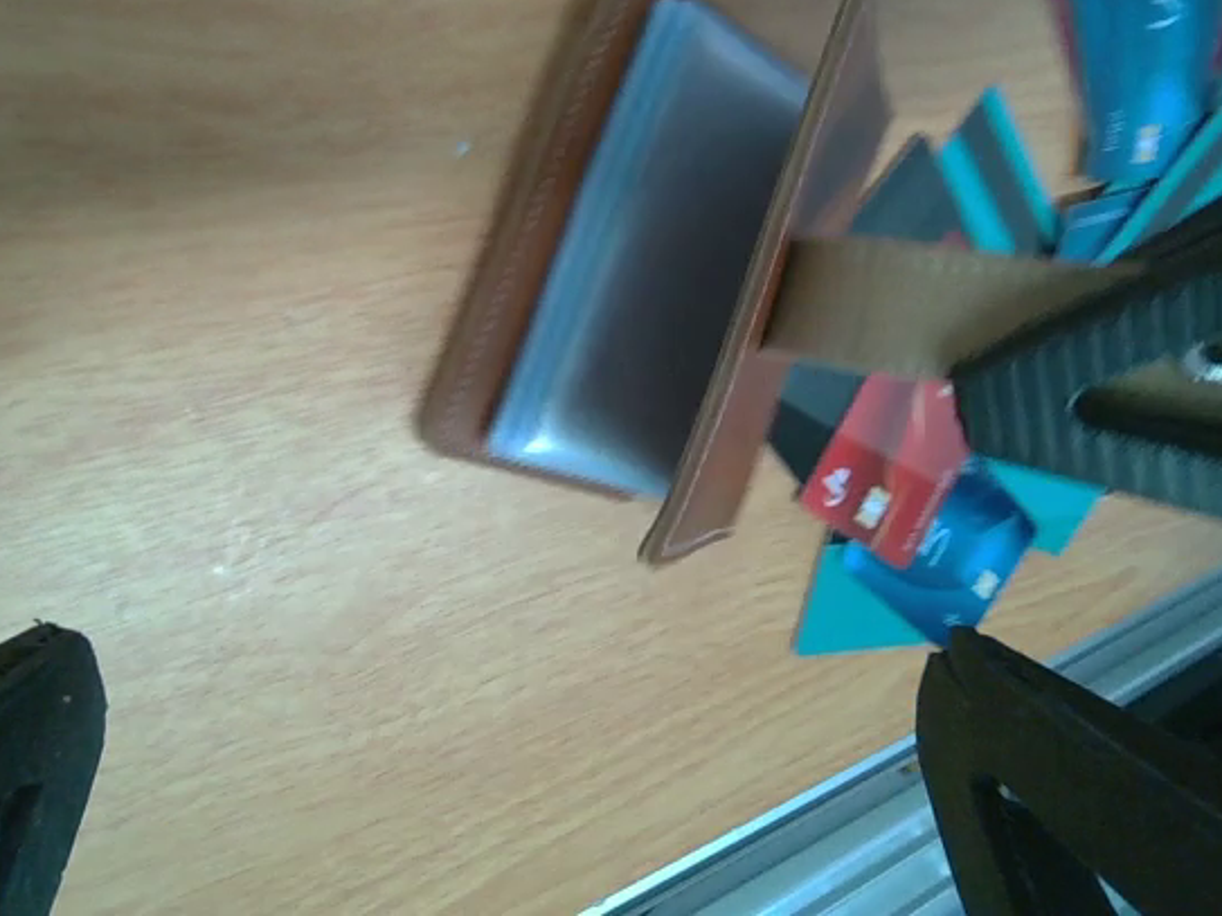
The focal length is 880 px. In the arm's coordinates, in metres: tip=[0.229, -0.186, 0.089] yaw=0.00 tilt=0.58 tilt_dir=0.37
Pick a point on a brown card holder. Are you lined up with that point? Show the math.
Brown card holder: pixel (849, 115)
Where the gripper would land: (286, 456)
Offset right in the image: about 0.094 m
Offset up in the image: about 0.062 m
Image right, in the arm's axes = (cos(yaw), sin(yaw)) = (cos(0.00), sin(0.00)) = (1.000, 0.000)
Image up, in the arm's axes = (-sin(yaw), cos(yaw)) = (0.000, 1.000)
Move = offset right * image right + offset up * image up = 0.094 * (1.000, 0.000) + 0.062 * (0.000, 1.000) = (0.094, 0.062) m
Target = tip + move = (0.229, -0.186) + (0.094, 0.062) = (0.323, -0.124) m
Distance to move = sqrt(0.094^2 + 0.062^2) = 0.113 m
Lined up (within 0.02 m)? 0.113 >= 0.02, so no
